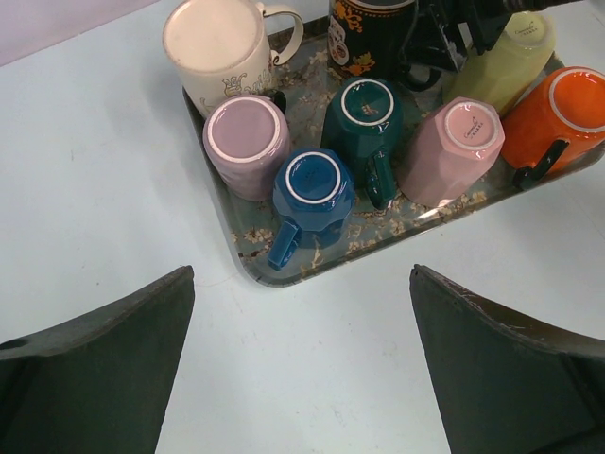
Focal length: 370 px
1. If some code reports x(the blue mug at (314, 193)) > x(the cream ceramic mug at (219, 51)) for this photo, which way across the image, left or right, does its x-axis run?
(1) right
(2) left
(1) right
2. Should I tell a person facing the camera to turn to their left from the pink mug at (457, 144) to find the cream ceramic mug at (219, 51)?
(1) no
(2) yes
(1) no
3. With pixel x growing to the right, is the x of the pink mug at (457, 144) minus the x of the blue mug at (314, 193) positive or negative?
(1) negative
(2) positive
(2) positive
